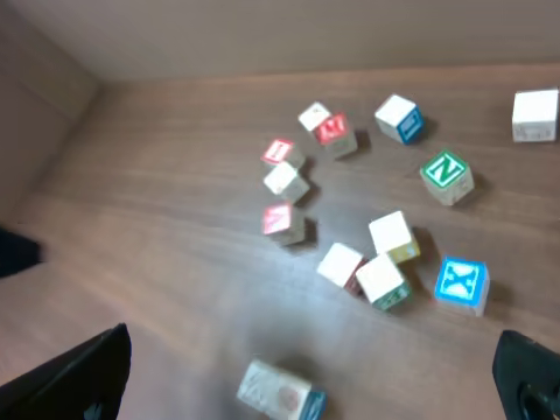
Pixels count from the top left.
Query: Pick the farther one: pixel (x=13, y=240) or pixel (x=321, y=128).
Result: pixel (x=321, y=128)
Query: What's the depth of pixel (x=455, y=285) in this frame in inches? Number only.
Result: 10.1
Query: Tell me if pixel (x=62, y=182) is farther away than pixel (x=221, y=78). (Y/N)
Result: Y
Query: Could you estimate how far pixel (x=555, y=288) is from the camera in inches? Number only.
Result: 9.8
Query: What distance is pixel (x=292, y=270) from the camera at in inches? Number only.
Result: 14.6
Query: Find the distance between pixel (x=221, y=78) and pixel (x=62, y=182). Answer in inches. Number only.
Result: 15.0
